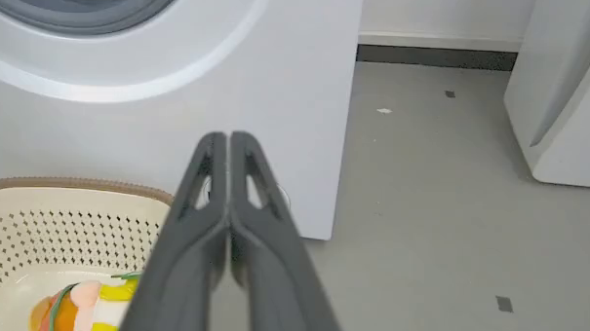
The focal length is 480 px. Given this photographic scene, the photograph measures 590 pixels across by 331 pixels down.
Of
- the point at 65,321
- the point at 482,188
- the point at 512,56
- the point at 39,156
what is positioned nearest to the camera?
the point at 65,321

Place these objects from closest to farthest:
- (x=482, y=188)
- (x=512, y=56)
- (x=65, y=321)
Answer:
(x=65, y=321) → (x=482, y=188) → (x=512, y=56)

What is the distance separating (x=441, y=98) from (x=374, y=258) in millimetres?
410

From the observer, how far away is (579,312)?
2.125 ft

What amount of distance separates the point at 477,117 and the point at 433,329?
447 millimetres

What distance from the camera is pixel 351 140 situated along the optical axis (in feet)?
2.84

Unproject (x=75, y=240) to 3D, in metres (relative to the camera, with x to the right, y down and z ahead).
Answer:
(-0.285, 0.100, 0.602)

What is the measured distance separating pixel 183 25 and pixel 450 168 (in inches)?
20.56

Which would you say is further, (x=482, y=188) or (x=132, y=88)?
(x=482, y=188)

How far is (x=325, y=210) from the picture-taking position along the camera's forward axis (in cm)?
62.5

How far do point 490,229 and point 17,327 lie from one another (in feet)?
2.13

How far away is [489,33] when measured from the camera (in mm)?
980

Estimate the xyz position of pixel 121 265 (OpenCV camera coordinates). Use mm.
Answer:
(-227, 131, 617)

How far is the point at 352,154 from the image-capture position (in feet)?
2.75

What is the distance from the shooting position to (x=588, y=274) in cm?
68.7

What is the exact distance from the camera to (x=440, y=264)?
0.69m

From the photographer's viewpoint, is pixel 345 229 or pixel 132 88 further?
pixel 345 229

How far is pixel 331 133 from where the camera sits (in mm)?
536

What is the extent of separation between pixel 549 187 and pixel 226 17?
58.9 cm

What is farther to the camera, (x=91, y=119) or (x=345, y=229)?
(x=345, y=229)

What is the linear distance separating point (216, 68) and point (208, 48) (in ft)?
0.08

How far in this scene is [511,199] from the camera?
2.564ft

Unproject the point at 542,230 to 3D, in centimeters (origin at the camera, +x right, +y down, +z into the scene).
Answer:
(34.3, 8.8, 73.9)
